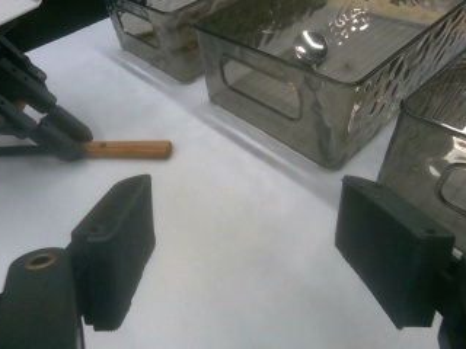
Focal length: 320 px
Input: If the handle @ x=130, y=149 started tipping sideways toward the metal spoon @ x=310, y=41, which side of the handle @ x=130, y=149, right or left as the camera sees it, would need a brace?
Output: right
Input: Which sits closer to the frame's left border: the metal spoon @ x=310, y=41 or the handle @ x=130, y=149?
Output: the handle
